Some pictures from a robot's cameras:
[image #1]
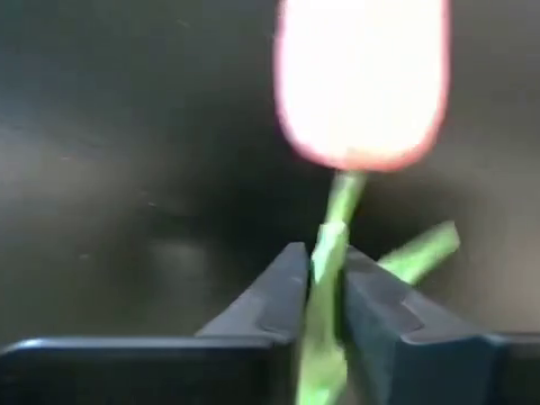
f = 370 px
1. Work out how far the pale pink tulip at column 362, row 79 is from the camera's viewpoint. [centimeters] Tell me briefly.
Looks like 9.9 cm.
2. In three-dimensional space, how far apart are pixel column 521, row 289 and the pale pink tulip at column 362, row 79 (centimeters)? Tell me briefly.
Roughly 9.1 cm.
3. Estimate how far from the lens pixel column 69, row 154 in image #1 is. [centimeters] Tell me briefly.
11.4 cm from the camera.
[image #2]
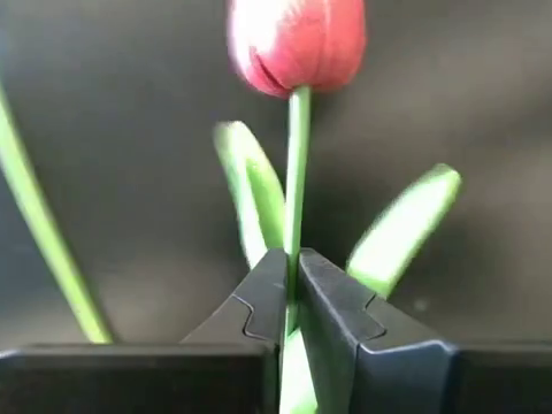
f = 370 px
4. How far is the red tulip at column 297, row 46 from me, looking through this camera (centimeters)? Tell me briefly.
Maybe 9.2 cm.
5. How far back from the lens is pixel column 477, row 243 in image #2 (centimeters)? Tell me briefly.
Maybe 13.1 cm.
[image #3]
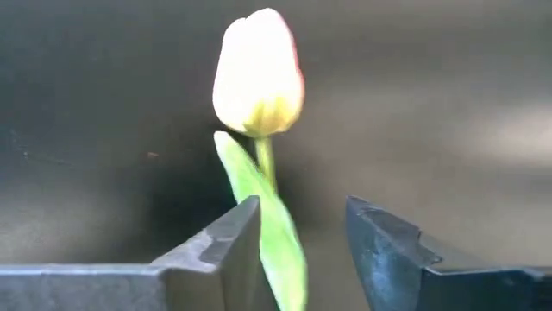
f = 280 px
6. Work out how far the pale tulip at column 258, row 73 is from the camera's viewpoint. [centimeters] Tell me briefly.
Depth: 11.5 cm.
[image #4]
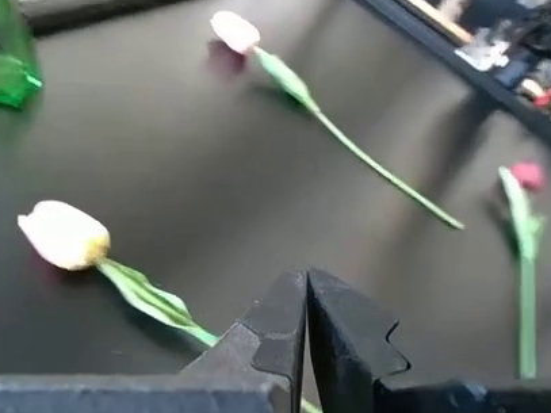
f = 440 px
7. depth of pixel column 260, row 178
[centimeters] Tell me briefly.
Roughly 39.3 cm from the viewpoint.
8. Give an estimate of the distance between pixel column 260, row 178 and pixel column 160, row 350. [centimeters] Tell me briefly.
~17.7 cm
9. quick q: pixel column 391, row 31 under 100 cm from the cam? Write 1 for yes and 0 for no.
1
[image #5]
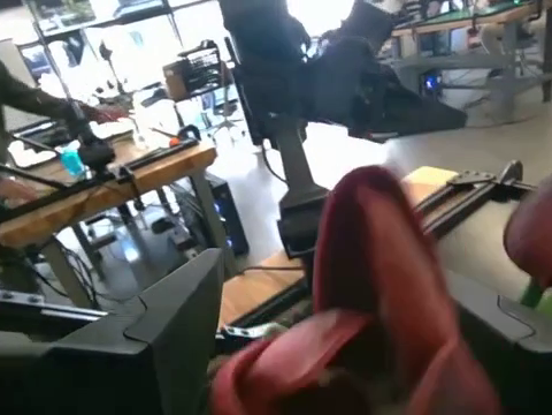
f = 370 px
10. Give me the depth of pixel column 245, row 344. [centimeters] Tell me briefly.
43.3 cm or so.
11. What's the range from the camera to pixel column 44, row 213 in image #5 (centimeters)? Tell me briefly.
I'd say 120.2 cm.
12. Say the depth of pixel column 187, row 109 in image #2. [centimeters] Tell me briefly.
It's roughly 14.0 cm from the lens.
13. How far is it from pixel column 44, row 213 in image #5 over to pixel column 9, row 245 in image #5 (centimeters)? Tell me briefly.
Close to 13.1 cm.
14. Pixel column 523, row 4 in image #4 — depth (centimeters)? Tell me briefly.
Approximately 93.8 cm.
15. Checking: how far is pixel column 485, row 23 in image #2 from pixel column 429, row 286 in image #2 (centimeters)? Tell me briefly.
Just about 9.0 cm.
